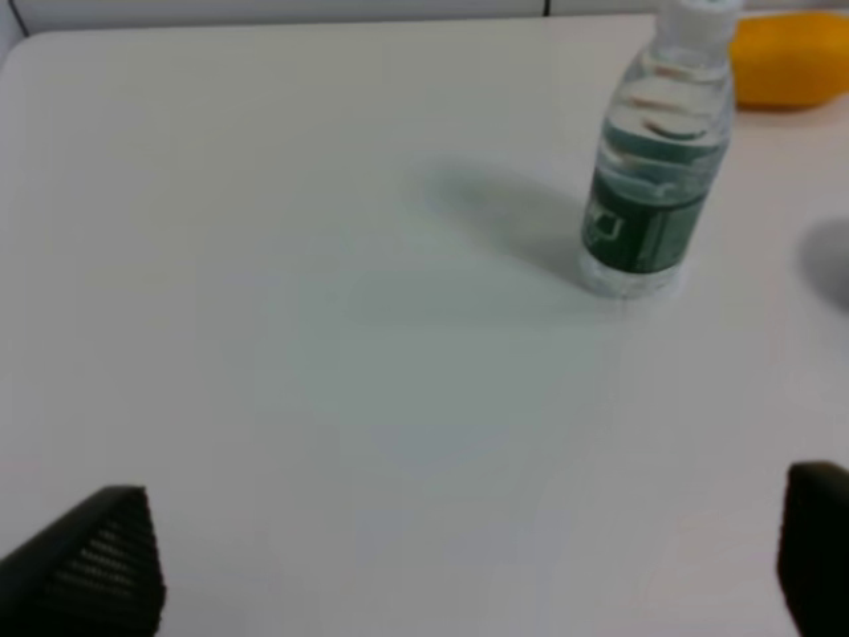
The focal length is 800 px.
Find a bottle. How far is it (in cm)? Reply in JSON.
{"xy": [658, 158], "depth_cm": 36.2}
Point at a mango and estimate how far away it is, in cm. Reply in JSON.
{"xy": [791, 60], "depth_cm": 50.7}
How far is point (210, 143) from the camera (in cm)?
52.6
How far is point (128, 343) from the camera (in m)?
0.42
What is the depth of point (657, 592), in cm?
33.6
